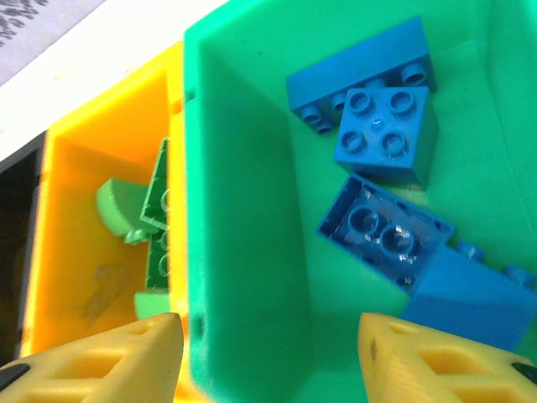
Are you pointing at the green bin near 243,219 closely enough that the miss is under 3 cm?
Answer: yes
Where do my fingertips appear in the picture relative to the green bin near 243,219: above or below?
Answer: below
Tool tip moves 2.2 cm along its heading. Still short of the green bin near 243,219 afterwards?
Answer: yes
